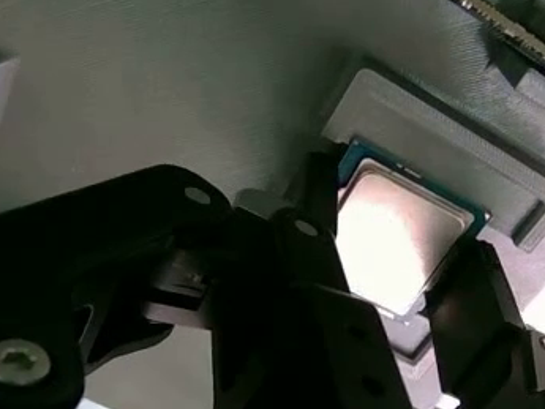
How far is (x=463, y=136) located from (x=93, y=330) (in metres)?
0.086

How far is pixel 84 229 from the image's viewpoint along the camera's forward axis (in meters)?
0.095

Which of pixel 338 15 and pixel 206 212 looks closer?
pixel 206 212

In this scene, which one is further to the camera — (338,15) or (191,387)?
(191,387)

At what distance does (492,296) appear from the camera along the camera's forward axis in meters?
0.130

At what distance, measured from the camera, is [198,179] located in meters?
0.120

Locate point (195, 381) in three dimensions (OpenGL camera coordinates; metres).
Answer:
(-0.023, -0.054, -0.190)

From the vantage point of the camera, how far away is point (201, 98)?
15.1cm

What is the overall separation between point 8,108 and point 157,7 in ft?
0.148

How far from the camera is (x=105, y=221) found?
0.324 feet

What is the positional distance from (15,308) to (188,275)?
3.6 cm

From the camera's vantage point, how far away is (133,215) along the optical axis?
102 mm

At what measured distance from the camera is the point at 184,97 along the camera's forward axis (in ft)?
0.496

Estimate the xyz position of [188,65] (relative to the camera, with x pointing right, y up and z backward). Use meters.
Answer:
(-0.018, 0.031, -0.148)

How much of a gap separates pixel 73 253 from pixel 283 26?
2.95 inches

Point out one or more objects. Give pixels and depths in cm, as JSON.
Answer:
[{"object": "cpu", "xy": [405, 229], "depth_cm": 14.4}]

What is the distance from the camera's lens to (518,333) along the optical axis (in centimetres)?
11.7

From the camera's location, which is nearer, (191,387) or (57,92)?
(57,92)
